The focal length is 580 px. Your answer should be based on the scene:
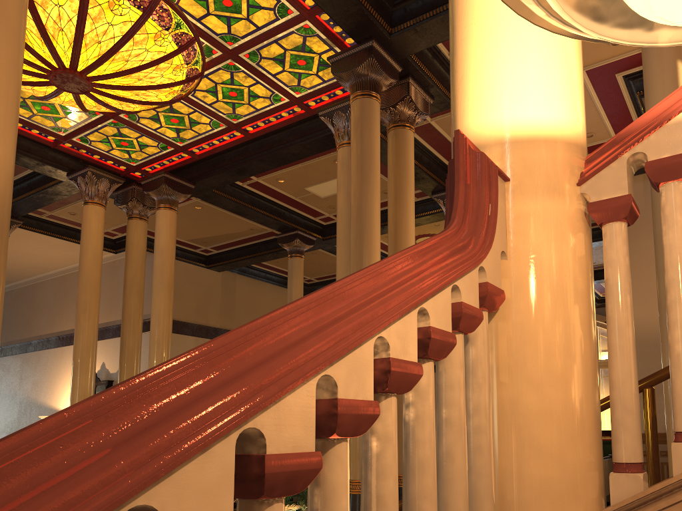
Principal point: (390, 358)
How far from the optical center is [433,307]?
1004 mm

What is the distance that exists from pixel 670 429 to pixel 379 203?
3928mm

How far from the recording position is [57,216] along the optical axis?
12.5 metres

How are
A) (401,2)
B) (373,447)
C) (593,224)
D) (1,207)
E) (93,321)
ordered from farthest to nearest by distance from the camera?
(593,224) > (93,321) > (401,2) > (1,207) > (373,447)

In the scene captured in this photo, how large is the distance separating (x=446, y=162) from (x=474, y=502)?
9.89 metres

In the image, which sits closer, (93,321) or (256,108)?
(256,108)

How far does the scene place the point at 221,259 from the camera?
50.1ft

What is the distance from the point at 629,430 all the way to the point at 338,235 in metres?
6.90

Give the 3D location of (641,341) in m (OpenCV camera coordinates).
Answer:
(4.59, -0.30, 10.43)

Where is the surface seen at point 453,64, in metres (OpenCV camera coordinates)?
(0.17, -0.78, 1.54)

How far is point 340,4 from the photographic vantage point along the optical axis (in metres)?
6.08

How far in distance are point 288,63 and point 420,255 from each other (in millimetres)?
7507

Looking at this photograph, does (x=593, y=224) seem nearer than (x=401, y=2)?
No

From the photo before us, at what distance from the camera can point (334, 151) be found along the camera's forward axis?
9867 mm

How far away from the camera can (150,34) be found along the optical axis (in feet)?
21.2

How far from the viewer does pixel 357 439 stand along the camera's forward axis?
629 centimetres

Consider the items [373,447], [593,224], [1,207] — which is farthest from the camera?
[593,224]

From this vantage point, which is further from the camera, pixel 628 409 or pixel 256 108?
pixel 256 108

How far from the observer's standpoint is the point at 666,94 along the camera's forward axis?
5276 millimetres

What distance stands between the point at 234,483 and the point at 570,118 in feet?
3.95

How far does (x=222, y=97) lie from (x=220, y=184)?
2.35 m

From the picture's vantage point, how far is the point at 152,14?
247 inches

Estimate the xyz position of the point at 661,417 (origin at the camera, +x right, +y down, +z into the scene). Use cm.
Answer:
(483, 103, 1013)
